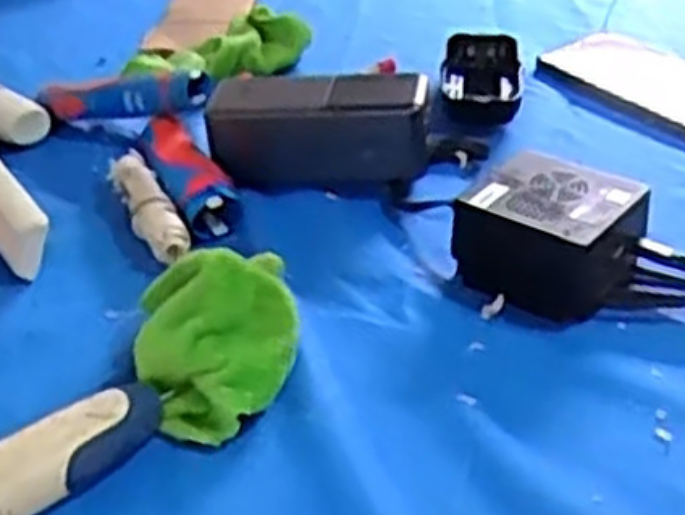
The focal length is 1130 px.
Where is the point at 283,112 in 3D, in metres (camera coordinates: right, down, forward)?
(-0.034, -0.083, 0.649)

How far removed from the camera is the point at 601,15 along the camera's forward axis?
890 mm

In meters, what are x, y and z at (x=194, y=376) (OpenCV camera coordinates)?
(-0.065, 0.053, 0.501)

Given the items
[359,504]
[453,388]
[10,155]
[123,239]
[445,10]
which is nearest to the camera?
[359,504]

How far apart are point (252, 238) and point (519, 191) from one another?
0.149m

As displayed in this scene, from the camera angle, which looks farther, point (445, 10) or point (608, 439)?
point (445, 10)

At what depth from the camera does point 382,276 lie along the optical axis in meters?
0.581

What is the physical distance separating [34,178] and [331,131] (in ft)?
0.611

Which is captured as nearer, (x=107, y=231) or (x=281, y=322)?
(x=281, y=322)

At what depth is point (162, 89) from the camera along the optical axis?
2.281 feet

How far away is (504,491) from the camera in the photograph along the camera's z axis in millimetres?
460

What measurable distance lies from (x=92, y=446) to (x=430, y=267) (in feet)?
0.693

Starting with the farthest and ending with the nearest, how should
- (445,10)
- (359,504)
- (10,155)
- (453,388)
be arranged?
(445,10), (10,155), (453,388), (359,504)

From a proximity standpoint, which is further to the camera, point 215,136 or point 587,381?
point 215,136

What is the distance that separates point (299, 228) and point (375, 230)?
42 millimetres

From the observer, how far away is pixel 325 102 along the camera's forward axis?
25.61 inches

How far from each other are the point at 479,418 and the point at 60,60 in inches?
18.85

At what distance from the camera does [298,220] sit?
63.5 cm

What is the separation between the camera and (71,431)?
0.464 metres

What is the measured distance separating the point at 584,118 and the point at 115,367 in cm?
36.7

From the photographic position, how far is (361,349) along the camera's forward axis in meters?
0.535

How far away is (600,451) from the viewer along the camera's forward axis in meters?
0.481

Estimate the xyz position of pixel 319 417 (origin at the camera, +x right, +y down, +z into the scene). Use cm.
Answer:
(-1.0, 7.0, 49.7)
